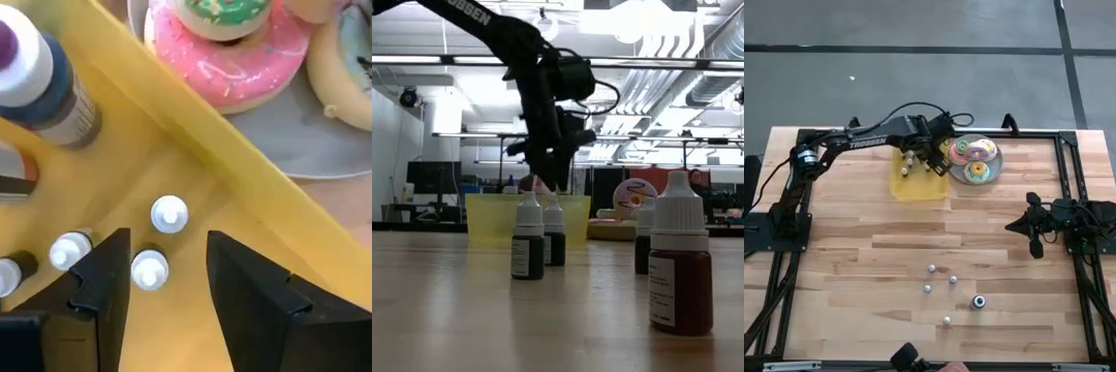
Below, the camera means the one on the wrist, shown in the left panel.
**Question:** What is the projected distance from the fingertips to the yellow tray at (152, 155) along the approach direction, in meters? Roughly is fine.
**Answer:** 0.09 m.

